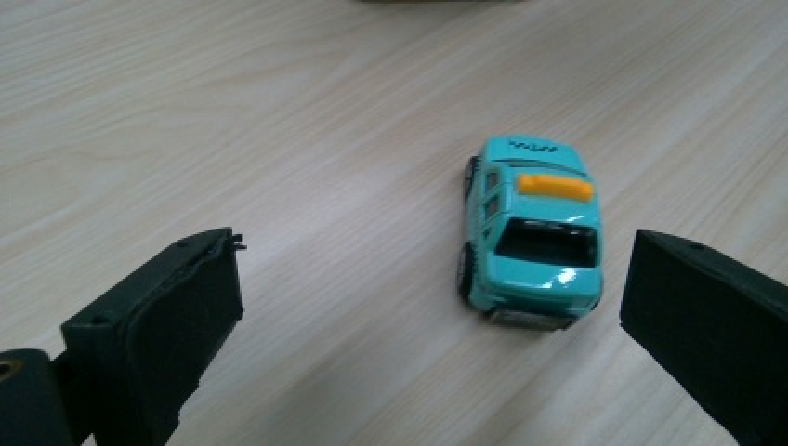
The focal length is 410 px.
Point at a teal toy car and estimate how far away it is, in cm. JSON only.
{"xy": [528, 264], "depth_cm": 11.6}
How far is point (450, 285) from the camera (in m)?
0.136
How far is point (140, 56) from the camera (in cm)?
18.7
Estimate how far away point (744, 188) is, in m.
0.161
